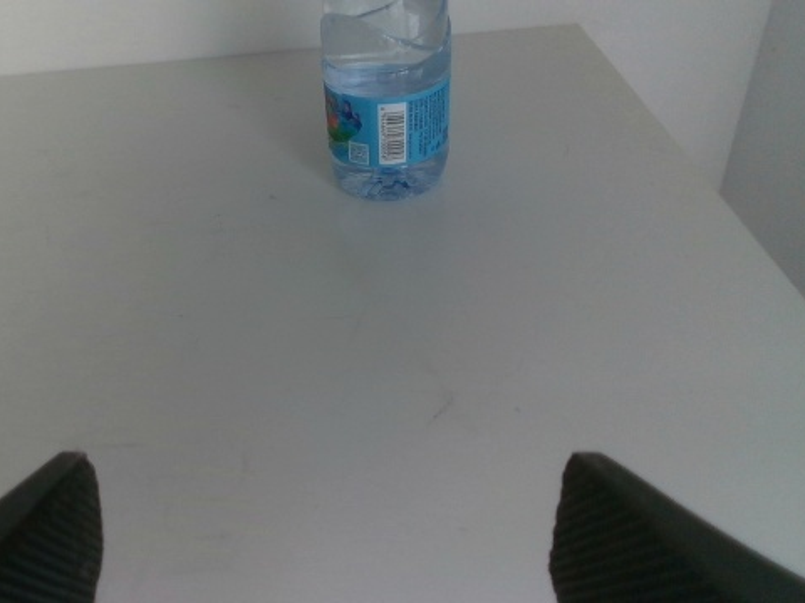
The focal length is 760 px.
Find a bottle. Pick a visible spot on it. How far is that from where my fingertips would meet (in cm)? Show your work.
Where the fingertips would meet: pixel (332, 502), depth ≈ 11.9 cm
Bottle: pixel (384, 36), depth ≈ 36.0 cm
Forward = object depth − fingertip depth = 36.0 − 11.9 = 24.1 cm
Right of the fingertips ≈ 3.8 cm
Down from the fingertips ≈ -15.7 cm
Total distance = √(forward² + right² + down²) = √(24.1² + 3.8² + (-15.7)²) = 29.0 cm
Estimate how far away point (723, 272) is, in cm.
34.1
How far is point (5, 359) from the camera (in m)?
0.351
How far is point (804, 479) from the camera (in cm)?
25.6
